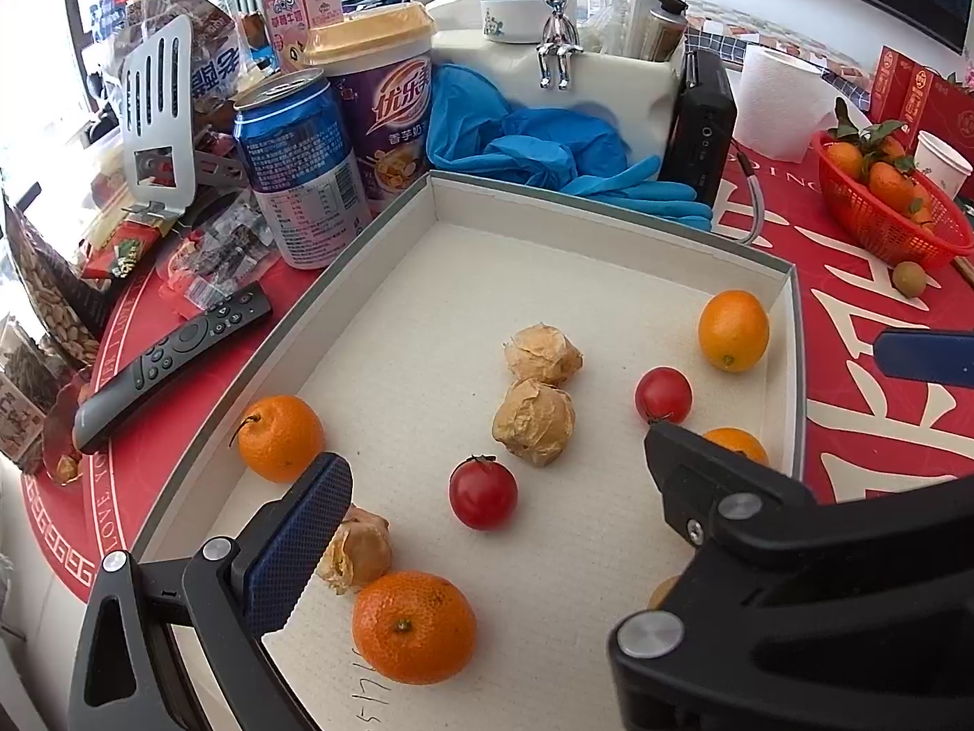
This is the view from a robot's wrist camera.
width across the tomato at pixel (x=483, y=491):
23 mm.
nearest to cam (the mandarin at pixel (x=413, y=626)|the tomato at pixel (x=483, y=491)):
The mandarin.
the tomato at pixel (x=483, y=491) to the mandarin at pixel (x=413, y=626) dist:
49 mm.
